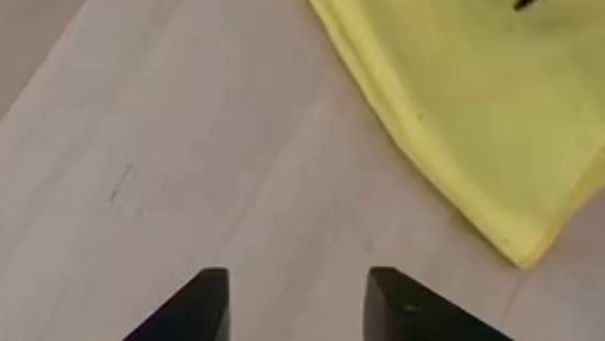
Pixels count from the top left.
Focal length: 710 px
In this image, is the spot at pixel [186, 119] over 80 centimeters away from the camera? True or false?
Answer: false
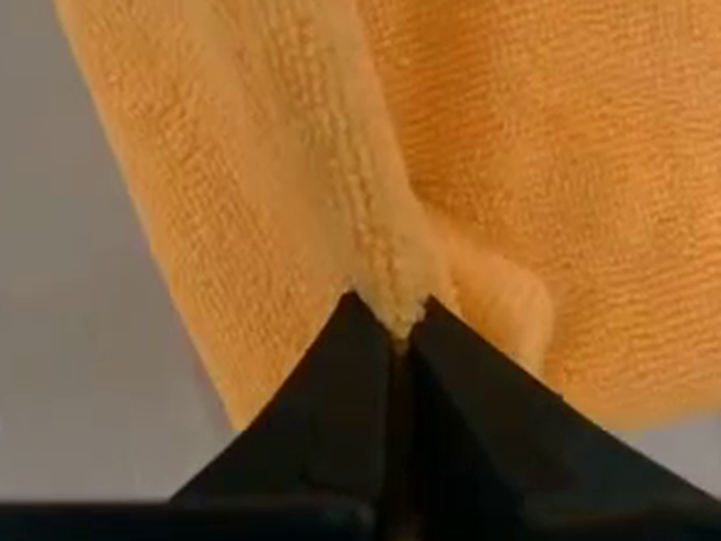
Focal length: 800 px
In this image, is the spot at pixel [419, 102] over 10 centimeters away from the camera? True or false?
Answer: true
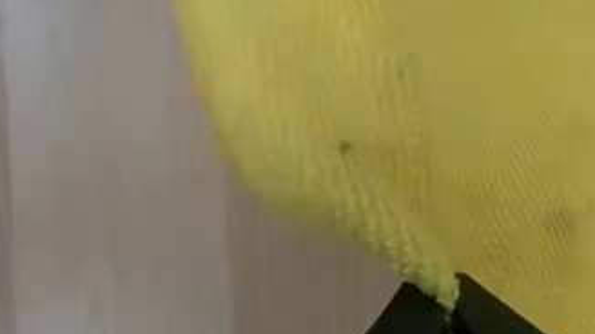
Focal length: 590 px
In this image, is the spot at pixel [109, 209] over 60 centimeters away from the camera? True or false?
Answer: false
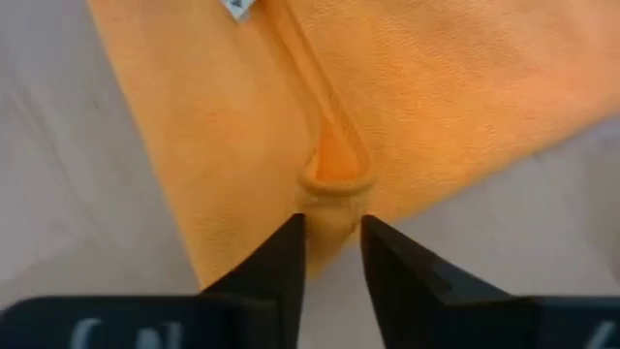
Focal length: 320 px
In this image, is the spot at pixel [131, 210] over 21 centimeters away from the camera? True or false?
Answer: false
